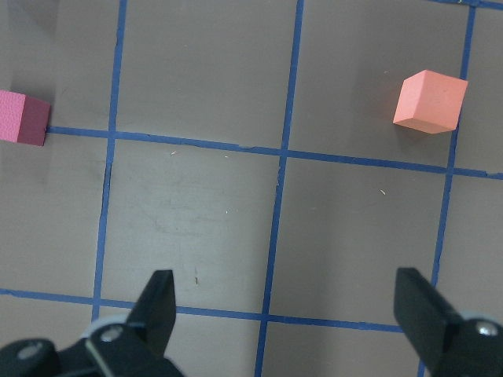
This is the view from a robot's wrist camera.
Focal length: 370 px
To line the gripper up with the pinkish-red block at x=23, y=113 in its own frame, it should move 30.5 cm to the left and 6.8 cm up.
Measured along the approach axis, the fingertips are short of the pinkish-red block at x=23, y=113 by 30.2 cm.
